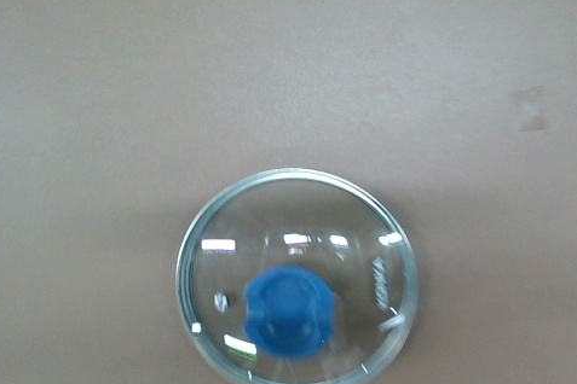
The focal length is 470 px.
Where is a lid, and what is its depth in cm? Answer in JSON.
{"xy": [298, 274], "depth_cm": 30.2}
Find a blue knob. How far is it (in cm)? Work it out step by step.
Position in the image: (289, 302)
Edge pixels: (289, 266), (289, 358)
Size in the image = 358 - 266 = 92 px
Actual size ≈ 5.9 cm
Depth = focal length · actual size / size in the image = 470 · 5.9 / 92 = 30.1 cm
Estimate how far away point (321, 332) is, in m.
0.301
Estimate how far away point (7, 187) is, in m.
0.324
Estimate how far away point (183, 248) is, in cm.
33.0
